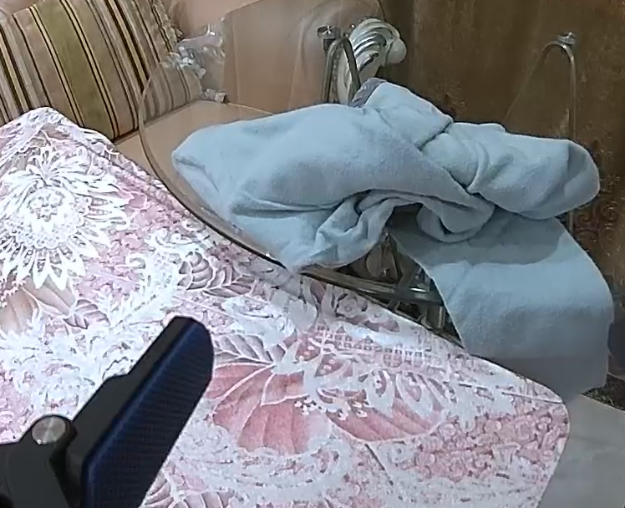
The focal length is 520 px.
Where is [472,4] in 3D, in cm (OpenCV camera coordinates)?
(29.2, -47.3, 86.2)

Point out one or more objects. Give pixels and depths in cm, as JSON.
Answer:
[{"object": "pink floral cloth", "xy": [86, 309], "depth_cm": 36.2}, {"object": "crumpled light-blue garment", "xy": [420, 192], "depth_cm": 30.3}]

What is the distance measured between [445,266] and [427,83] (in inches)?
32.06

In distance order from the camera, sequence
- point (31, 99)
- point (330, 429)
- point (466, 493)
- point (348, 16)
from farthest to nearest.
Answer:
point (348, 16) > point (31, 99) > point (330, 429) > point (466, 493)

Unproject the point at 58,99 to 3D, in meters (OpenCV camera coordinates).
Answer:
(-0.471, -0.251, 0.822)

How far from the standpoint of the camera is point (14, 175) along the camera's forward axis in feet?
1.619

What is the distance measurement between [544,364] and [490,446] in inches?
3.32

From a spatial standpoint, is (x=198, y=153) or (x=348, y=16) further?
(x=348, y=16)

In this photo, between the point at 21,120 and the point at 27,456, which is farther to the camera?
the point at 21,120

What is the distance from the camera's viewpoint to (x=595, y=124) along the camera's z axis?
84.4 centimetres

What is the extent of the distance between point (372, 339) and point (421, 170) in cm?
11.7

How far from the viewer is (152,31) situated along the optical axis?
930 mm

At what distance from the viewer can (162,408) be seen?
0.103 metres

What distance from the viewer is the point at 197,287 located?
0.377 meters

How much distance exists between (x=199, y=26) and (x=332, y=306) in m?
0.851

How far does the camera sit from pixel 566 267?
12.43 inches

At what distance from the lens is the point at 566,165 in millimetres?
299

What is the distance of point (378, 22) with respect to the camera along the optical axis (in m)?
0.908
